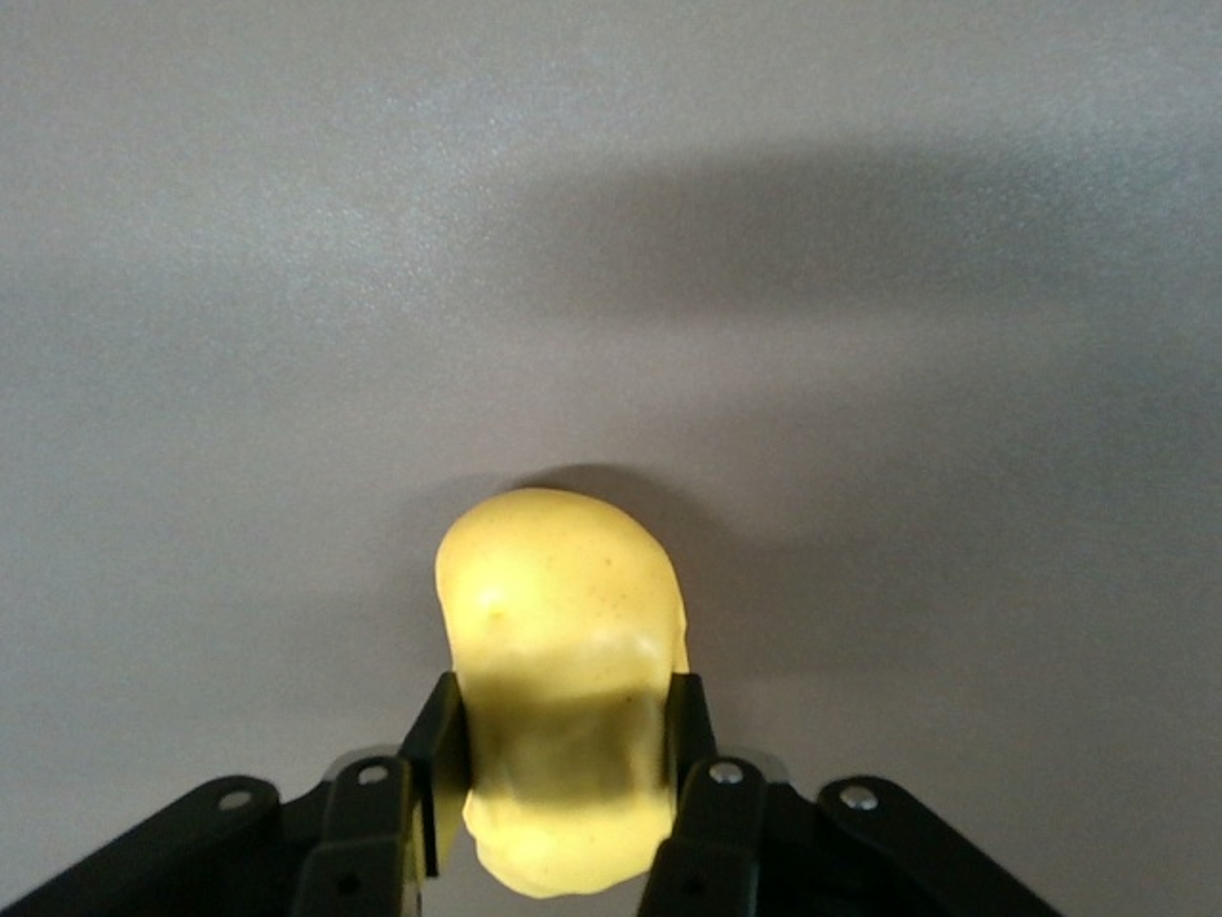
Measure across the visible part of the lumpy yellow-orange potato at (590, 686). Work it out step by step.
Real size ≈ 4.2 cm
Edges: (462, 702), (671, 677)
Size in pixels = sqrt((671 - 462)^2 + (702 - 677)^2) = 210 px
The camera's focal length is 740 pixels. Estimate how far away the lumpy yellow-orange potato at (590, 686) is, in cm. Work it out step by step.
Distance from the camera = focal length * real size / size in pixels = 740 * 4.2 / 210 = 14.8 cm
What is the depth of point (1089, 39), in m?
0.14
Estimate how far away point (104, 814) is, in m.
0.21
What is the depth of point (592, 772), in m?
0.14
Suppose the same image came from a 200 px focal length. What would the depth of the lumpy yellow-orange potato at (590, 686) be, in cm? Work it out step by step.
Distance from the camera = focal length * real size / size in pixels = 200 * 4.2 / 210 = 4.0 cm
